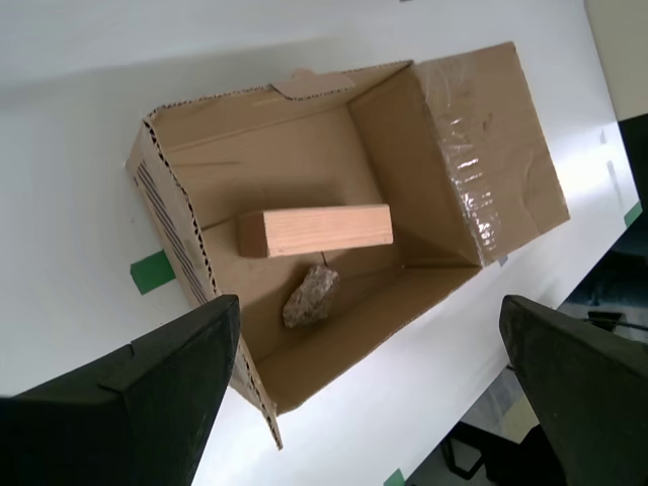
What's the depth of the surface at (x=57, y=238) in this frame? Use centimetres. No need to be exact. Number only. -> 29
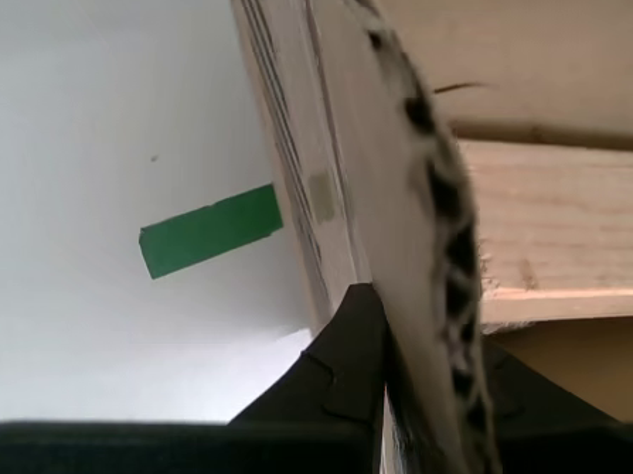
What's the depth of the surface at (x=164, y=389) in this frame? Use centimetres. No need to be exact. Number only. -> 27
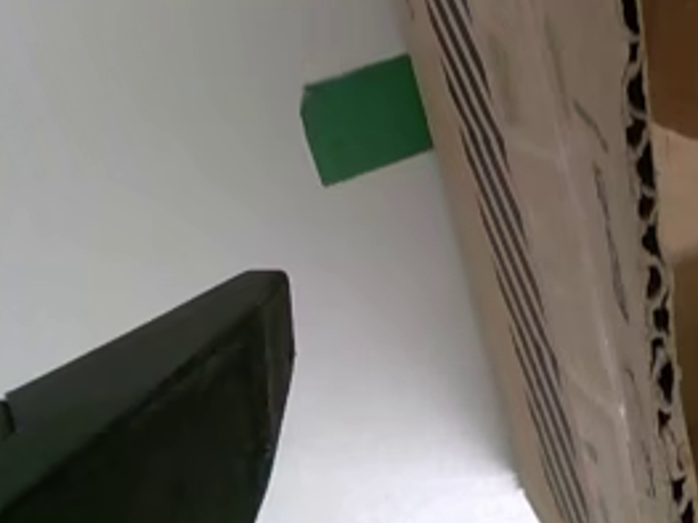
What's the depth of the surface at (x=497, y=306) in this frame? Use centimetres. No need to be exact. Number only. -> 25
